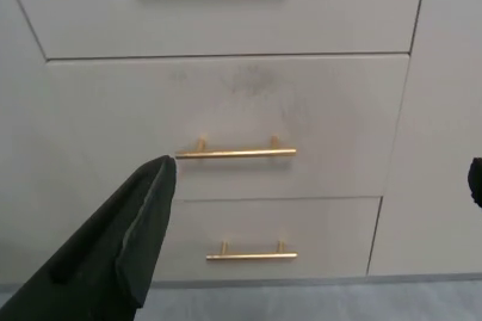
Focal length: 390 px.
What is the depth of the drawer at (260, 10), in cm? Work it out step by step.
Physical size ~ 37.2 cm
Edge pixels: (25, 10), (415, 10)
Size in pixels = 415 - 25 = 390 px
Distance from the camera = focal length * physical size / size in pixels = 390 * 37.2 / 390 = 37.2 cm
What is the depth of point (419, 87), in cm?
43.1
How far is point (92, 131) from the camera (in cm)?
46.3
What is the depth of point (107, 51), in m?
0.392
